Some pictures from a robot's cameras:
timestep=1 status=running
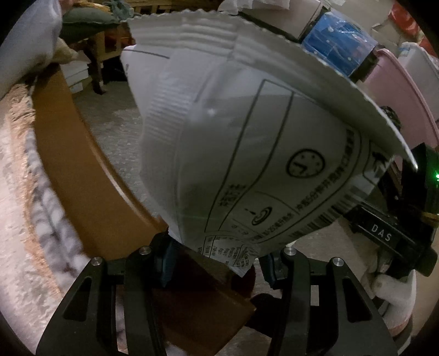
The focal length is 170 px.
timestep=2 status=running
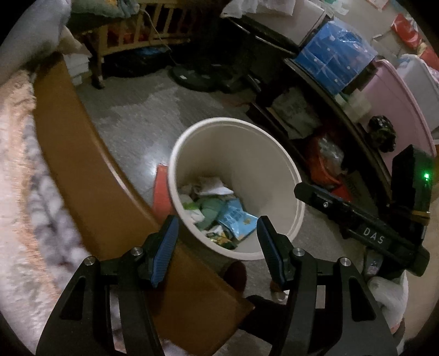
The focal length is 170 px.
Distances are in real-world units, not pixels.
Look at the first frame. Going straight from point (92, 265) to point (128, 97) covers 925 mm.
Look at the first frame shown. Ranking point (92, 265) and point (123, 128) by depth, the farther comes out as point (123, 128).
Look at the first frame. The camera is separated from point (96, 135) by 596 mm.
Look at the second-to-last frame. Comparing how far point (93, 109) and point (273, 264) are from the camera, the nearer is point (273, 264).
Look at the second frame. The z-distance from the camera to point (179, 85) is 887 mm.
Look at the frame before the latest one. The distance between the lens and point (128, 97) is 739 mm.
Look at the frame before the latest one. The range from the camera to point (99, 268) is 65 mm.
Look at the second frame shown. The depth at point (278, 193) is 394 mm.
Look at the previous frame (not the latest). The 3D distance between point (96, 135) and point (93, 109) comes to 193 mm.
